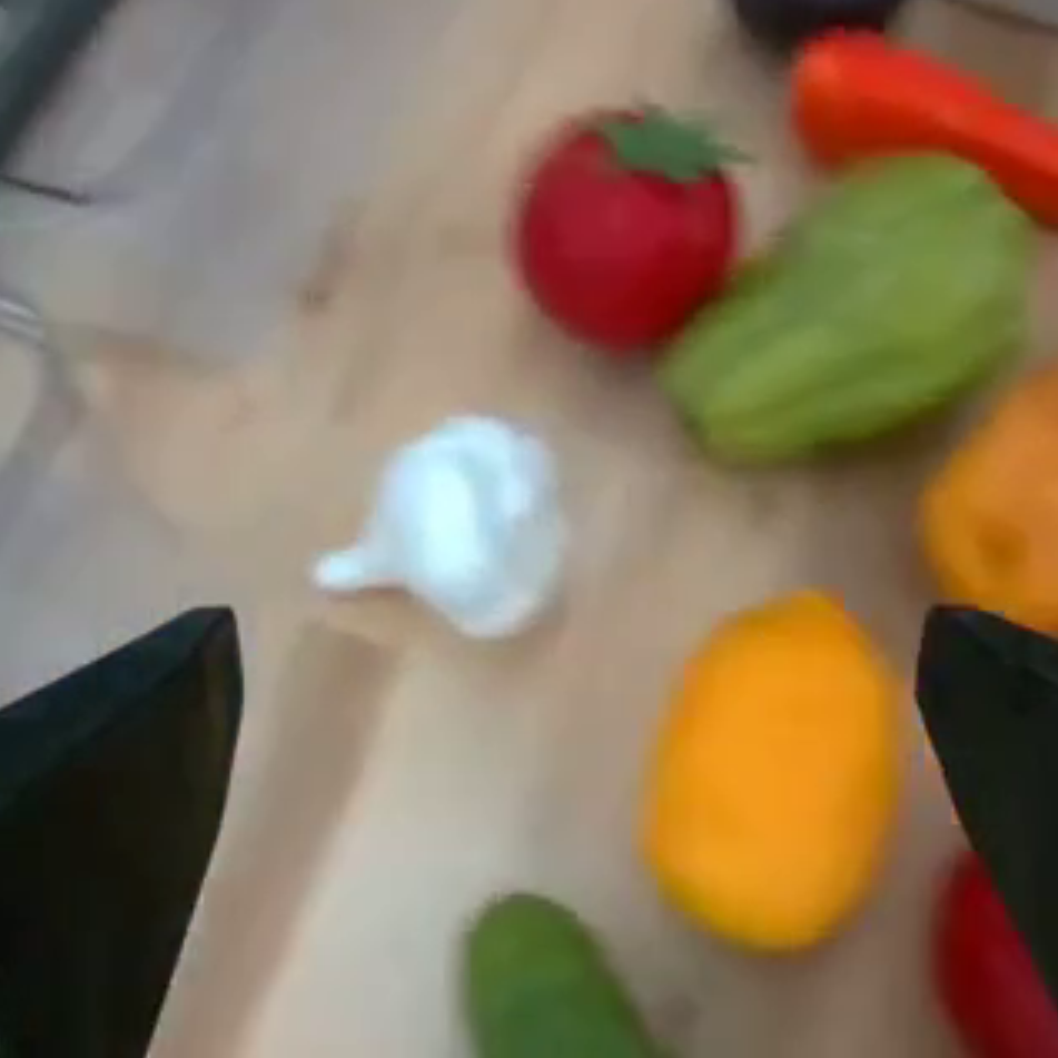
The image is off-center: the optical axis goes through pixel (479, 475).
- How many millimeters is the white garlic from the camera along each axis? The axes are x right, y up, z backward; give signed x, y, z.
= (-4, -11, -268)
